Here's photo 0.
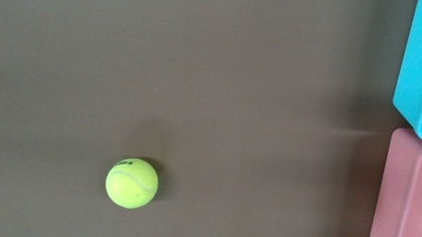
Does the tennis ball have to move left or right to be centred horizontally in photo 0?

right

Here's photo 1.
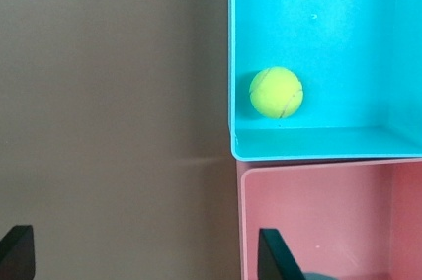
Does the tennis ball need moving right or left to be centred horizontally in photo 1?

left

